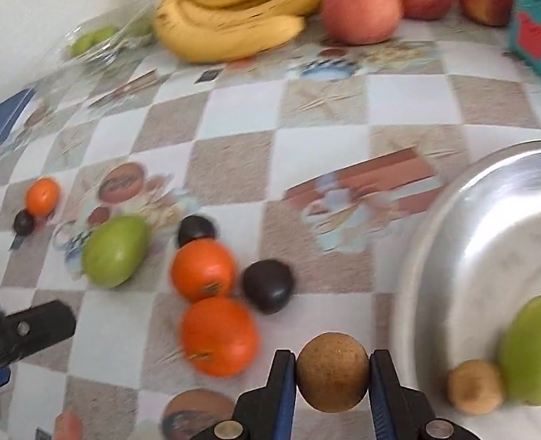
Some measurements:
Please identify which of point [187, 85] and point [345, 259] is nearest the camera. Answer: point [345, 259]
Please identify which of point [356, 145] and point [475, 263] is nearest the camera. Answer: point [475, 263]
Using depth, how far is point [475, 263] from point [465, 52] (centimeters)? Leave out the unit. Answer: 21.5
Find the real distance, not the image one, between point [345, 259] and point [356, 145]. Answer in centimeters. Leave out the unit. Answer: 8.4
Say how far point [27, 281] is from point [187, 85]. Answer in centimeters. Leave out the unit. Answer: 23.2
